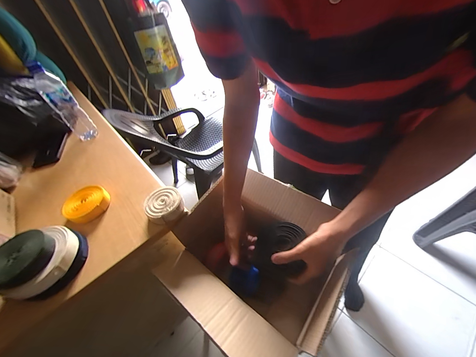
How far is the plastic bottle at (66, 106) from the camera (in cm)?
62.1
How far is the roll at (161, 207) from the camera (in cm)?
43.3
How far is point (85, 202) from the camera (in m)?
0.44
